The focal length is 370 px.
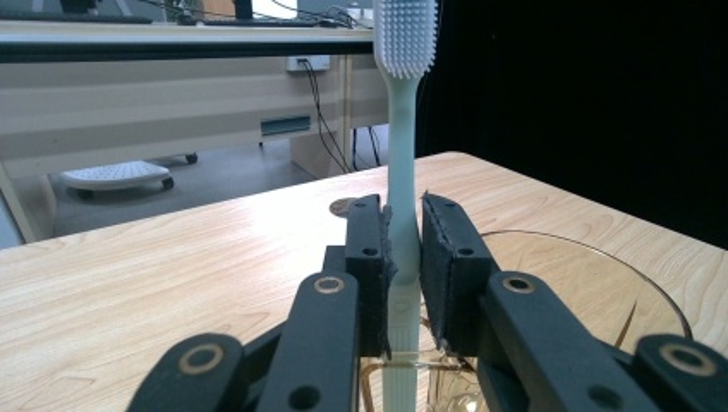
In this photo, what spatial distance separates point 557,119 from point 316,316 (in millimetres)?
1269

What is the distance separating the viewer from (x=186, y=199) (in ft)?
5.933

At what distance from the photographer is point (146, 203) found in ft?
5.811

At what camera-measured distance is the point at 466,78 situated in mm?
1434

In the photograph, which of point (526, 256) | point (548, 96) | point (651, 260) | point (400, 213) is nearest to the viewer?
point (400, 213)

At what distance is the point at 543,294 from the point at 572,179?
1.220 meters

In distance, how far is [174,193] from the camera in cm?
188.0

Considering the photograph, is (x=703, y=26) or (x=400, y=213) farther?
(x=703, y=26)

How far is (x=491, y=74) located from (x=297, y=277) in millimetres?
1281

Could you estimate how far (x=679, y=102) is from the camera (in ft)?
2.873

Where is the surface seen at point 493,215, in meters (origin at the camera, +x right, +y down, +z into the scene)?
(0.137, 0.010, 0.395)

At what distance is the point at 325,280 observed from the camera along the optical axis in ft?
0.241

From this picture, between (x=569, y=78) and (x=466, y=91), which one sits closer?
(x=569, y=78)

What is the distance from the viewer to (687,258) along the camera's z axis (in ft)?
1.081

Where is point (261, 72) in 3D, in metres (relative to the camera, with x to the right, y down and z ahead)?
(-0.390, -0.507, 1.414)

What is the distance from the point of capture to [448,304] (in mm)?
80

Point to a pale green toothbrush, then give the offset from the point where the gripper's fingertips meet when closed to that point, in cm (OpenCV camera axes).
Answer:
(404, 172), offset (0.1, -1.6, -1.8)

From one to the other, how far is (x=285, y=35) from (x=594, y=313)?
1.238 m
